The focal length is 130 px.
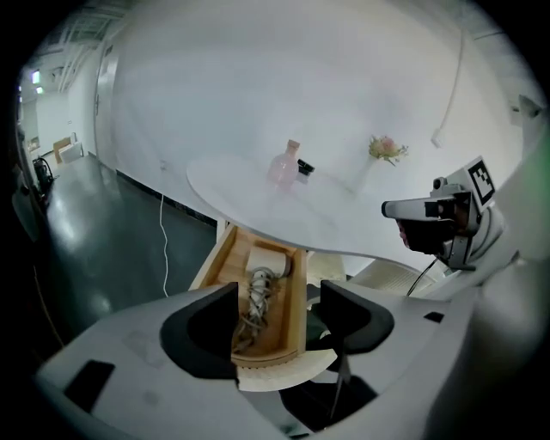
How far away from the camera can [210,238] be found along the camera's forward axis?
1019 millimetres

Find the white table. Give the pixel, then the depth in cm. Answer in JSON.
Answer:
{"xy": [326, 218], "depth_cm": 26.4}

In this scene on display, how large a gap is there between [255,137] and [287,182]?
1.650 feet

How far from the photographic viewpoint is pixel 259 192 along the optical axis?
0.249 meters

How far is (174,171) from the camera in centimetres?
86.2

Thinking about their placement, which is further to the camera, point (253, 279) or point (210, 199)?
point (253, 279)

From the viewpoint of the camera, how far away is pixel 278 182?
319 millimetres

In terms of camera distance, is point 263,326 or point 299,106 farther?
point 299,106

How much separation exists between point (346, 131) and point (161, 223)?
150.2 centimetres

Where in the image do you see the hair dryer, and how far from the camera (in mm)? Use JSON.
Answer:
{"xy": [268, 259], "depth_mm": 338}

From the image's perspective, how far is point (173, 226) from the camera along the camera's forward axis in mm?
950

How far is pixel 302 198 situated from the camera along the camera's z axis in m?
0.298

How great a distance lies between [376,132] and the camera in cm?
50.0

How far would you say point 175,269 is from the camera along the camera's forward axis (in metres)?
0.728

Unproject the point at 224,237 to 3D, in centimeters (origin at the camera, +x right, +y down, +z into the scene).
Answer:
(-12.4, 4.3, 29.2)

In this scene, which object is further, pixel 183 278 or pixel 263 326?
pixel 183 278

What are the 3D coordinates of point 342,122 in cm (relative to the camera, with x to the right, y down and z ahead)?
(32.4, -48.5, 52.0)

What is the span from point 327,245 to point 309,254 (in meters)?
0.189

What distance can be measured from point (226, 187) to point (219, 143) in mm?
683

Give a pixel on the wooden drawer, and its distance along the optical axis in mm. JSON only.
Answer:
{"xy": [296, 301], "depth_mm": 255}
